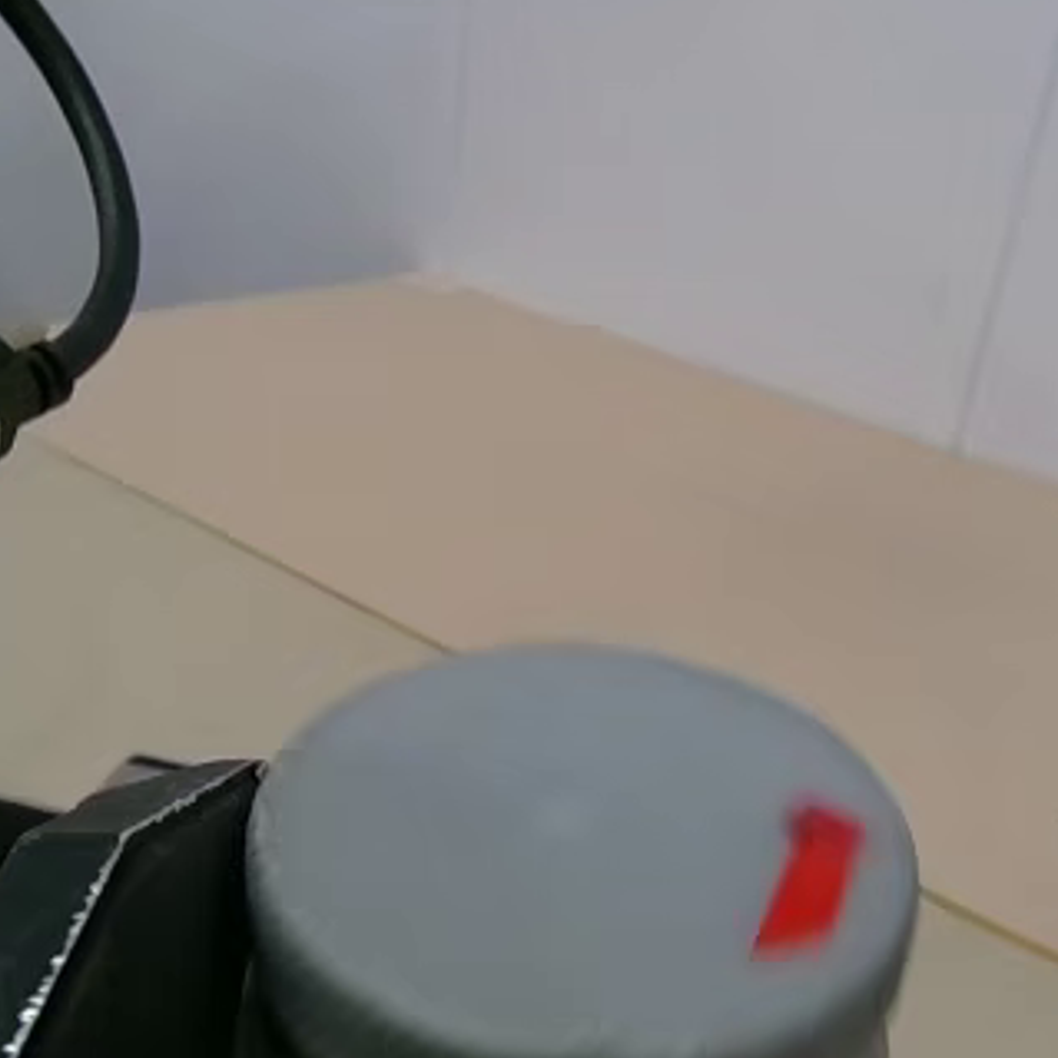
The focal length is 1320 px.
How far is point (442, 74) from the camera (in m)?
0.794
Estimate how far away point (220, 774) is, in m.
0.095
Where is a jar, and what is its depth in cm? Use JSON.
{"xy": [582, 897], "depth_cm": 8.3}
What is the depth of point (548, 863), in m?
0.086
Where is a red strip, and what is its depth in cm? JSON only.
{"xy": [810, 893], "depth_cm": 8.5}
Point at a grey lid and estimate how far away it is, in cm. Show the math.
Location: (522, 854)
Edges: (253, 905), (913, 905)
Size in pixels = 913 − 253 = 660 px
Physical size ≈ 4.3 cm
Depth = focal length × physical size / size in pixels = 1320 × 4.3 / 660 = 8.6 cm
